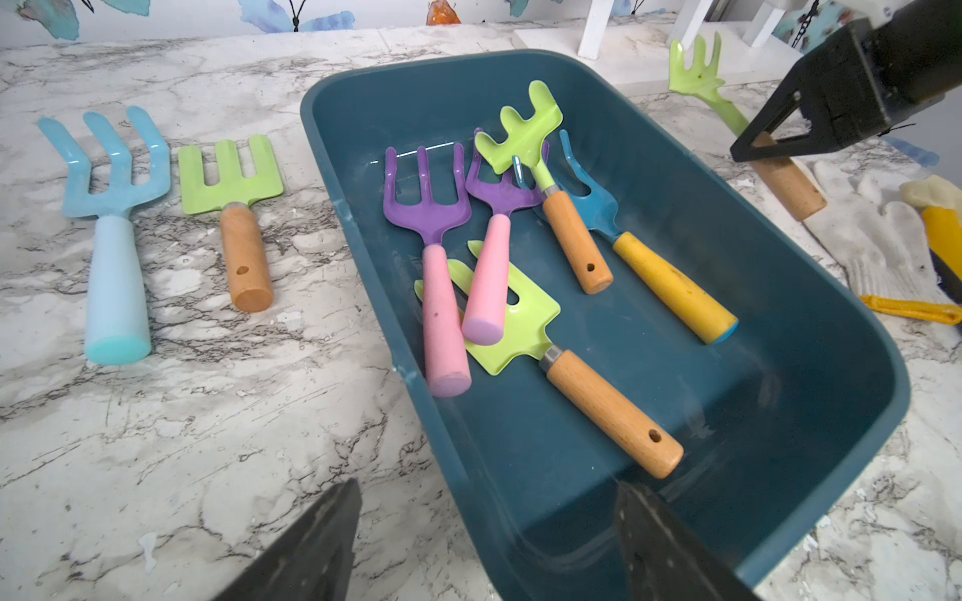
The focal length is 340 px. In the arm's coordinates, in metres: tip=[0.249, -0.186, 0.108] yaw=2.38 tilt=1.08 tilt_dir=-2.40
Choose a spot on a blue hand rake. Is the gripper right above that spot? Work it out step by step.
Blue hand rake: at (118, 332)
Spot straight below the gripper: (476, 508)
Offset right in the picture ~ -0.190 m
Offset up in the picture ~ 0.081 m
Picture right, in the arm's axes = (cos(yaw), sin(yaw)) = (cos(2.38), sin(2.38)) = (-0.724, 0.690)
Picture up, in the arm's axes = (-sin(yaw), cos(yaw)) = (-0.690, -0.724)
Move = offset right * picture right + offset up * picture up = -0.190 * (-0.724, 0.690) + 0.081 * (-0.690, -0.724) = (0.082, -0.190) m
New position = tip + move = (0.249, -0.186) + (0.082, -0.190) = (0.331, -0.376) m
Length of the move = sqrt(0.082**2 + (-0.190)**2) = 0.207 m
Lined up (within 0.02 m)? 0.207 >= 0.02, so no
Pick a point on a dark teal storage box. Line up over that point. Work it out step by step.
Dark teal storage box: at (783, 405)
Spot straight below the gripper: (476, 508)
Offset right in the picture ~ 0.196 m
Offset up in the picture ~ 0.058 m
Picture right, in the arm's axes = (cos(yaw), sin(yaw)) = (cos(2.38), sin(2.38)) = (-0.724, 0.690)
Picture up, in the arm's axes = (-sin(yaw), cos(yaw)) = (-0.690, -0.724)
Move = offset right * picture right + offset up * picture up = 0.196 * (-0.724, 0.690) + 0.058 * (-0.690, -0.724) = (-0.182, 0.093) m
New position = tip + move = (0.249, -0.186) + (-0.182, 0.093) = (0.067, -0.093) m
Length of the move = sqrt((-0.182)**2 + 0.093**2) = 0.204 m
Lined up before moving (within 0.02 m)? 0.204 >= 0.02, so no
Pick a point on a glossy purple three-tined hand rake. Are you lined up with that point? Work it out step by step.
Glossy purple three-tined hand rake: at (429, 218)
Spot straight below the gripper: (476, 508)
Offset right in the picture ~ -0.034 m
Offset up in the picture ~ 0.191 m
Picture right, in the arm's axes = (cos(yaw), sin(yaw)) = (cos(2.38), sin(2.38)) = (-0.724, 0.690)
Picture up, in the arm's axes = (-sin(yaw), cos(yaw)) = (-0.690, -0.724)
Move = offset right * picture right + offset up * picture up = -0.034 * (-0.724, 0.690) + 0.191 * (-0.690, -0.724) = (-0.107, -0.162) m
New position = tip + move = (0.249, -0.186) + (-0.107, -0.162) = (0.142, -0.348) m
Length of the move = sqrt((-0.107)**2 + (-0.162)**2) = 0.194 m
Lined up (within 0.02 m)? 0.194 >= 0.02, so no
